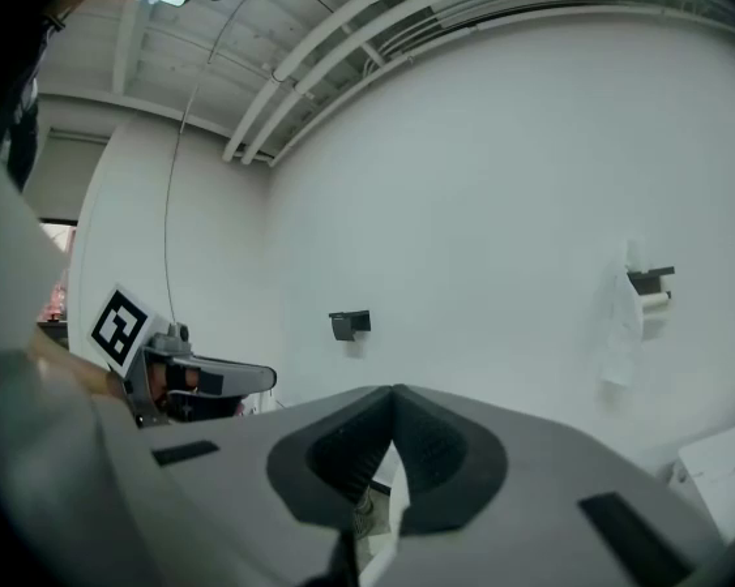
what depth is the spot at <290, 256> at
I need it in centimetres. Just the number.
142.2
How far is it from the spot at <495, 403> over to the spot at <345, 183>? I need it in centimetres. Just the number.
130.2
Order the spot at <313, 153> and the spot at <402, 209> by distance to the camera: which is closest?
spot at <402, 209>
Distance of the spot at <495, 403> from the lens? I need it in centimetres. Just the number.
57.0
